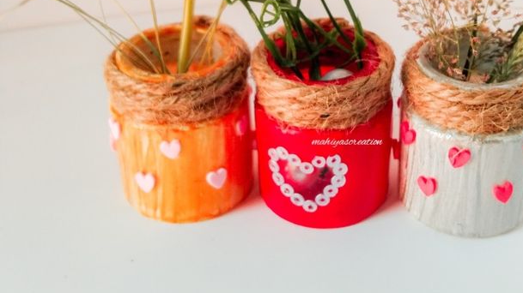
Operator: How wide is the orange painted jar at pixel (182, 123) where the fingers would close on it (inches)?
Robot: 2.4 in
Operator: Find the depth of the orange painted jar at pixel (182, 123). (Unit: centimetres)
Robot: 60.3 cm
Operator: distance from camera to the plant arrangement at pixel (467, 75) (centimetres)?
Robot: 60.8 cm
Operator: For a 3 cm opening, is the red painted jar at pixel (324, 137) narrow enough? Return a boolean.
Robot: False
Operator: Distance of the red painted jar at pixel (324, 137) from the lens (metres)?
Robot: 0.598 m
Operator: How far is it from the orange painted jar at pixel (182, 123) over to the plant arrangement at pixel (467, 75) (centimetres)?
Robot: 12.5 cm
